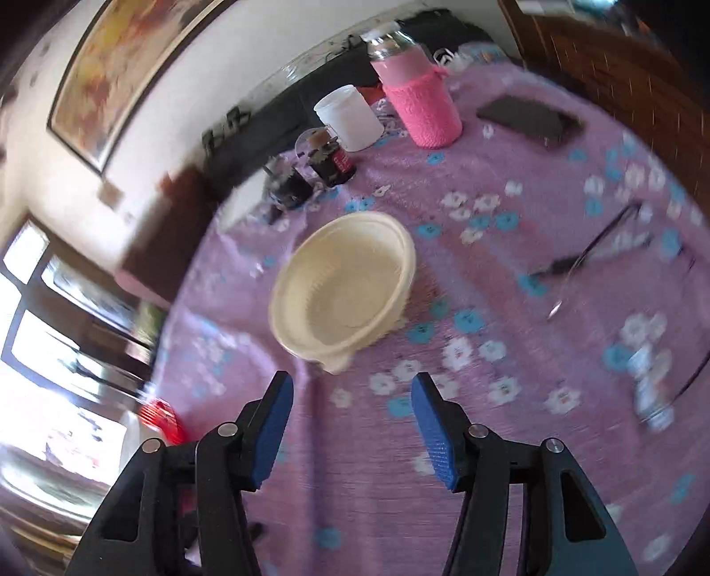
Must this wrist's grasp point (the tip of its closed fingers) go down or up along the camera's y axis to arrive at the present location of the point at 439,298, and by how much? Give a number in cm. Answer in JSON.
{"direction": "up", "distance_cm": 4.3}

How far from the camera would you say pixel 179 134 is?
4.412ft

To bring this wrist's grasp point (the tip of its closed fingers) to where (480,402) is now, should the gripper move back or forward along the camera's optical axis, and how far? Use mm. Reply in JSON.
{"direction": "forward", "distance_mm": 36}

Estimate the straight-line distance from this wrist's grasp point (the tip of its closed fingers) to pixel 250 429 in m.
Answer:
0.062

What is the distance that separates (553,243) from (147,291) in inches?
64.31

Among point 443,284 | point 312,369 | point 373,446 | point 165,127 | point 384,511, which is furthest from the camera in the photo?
point 165,127

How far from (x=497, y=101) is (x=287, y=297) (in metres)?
0.415

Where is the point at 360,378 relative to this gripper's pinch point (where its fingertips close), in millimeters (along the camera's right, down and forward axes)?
(7, 26, 100)

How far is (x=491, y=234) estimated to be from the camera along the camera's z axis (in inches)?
8.61

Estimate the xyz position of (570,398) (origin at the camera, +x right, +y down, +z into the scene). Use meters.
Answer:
(0.146, 0.062, 0.129)

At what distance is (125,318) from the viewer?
99.03 inches

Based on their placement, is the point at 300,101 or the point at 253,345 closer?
the point at 253,345

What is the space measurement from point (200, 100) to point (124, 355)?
1.695 meters

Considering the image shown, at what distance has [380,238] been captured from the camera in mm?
245

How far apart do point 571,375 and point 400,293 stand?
0.454 feet

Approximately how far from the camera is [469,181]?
0.259m

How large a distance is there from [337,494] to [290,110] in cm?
157.9

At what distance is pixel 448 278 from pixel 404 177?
0.565 ft

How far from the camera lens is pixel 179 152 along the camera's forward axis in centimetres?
146.5

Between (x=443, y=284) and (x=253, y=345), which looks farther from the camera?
(x=253, y=345)

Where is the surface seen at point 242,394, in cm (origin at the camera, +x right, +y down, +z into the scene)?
(-13.2, 10.9, 30.2)

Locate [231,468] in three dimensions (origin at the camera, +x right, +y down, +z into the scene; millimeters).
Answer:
(-34, 46, 62)

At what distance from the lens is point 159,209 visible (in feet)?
4.169

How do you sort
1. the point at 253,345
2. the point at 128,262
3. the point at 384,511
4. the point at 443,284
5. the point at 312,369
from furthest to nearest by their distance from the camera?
the point at 128,262 → the point at 253,345 → the point at 312,369 → the point at 443,284 → the point at 384,511

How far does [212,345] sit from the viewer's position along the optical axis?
39.0 cm

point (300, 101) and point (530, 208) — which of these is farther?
point (300, 101)

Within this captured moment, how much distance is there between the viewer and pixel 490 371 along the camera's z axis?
0.171 meters
